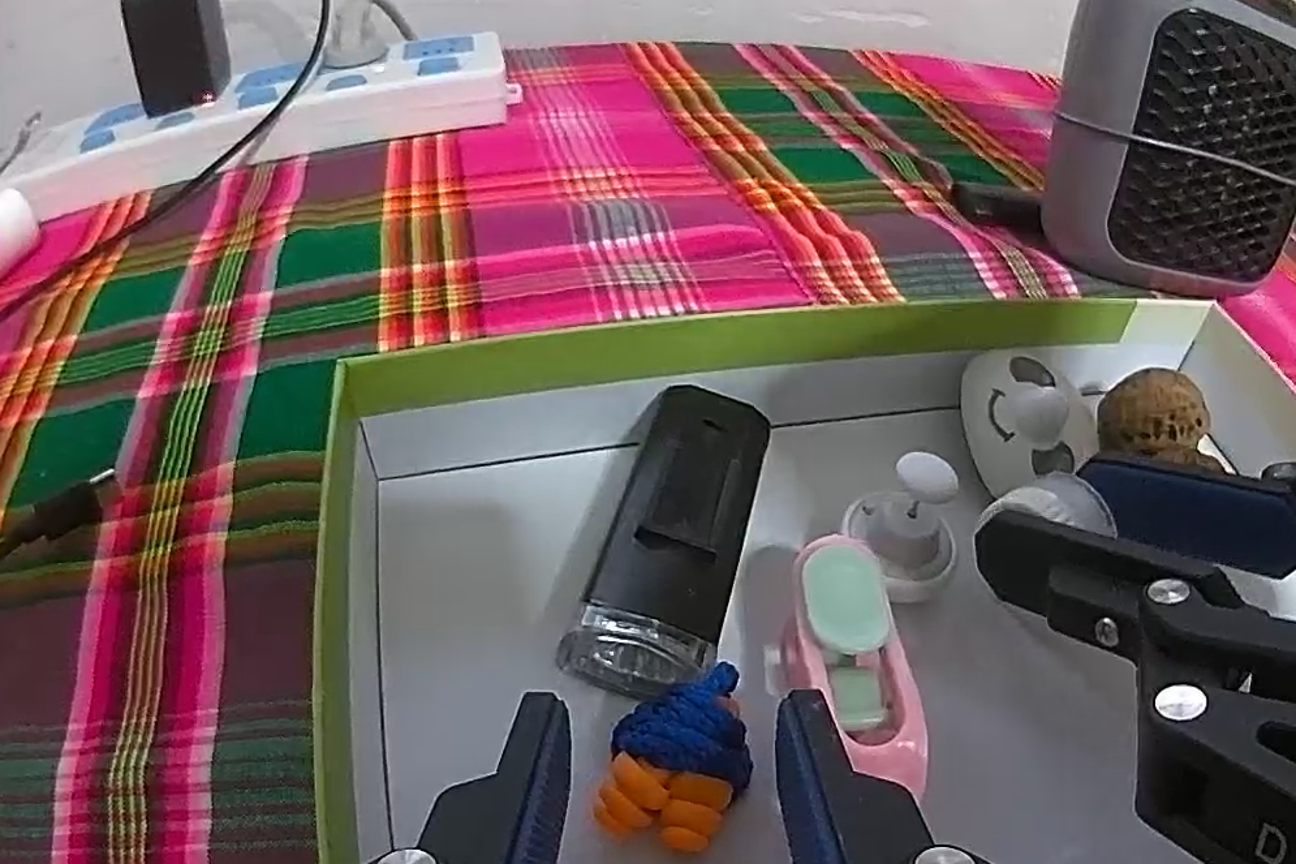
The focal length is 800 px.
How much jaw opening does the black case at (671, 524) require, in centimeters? About 2.4 centimeters.
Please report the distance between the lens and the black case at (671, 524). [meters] About 0.142 meters.
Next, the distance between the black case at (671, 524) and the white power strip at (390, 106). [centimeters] About 25.9 centimeters.
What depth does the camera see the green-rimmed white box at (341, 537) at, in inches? About 5.2 inches.
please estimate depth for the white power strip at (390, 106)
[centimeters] About 29.4 centimeters.
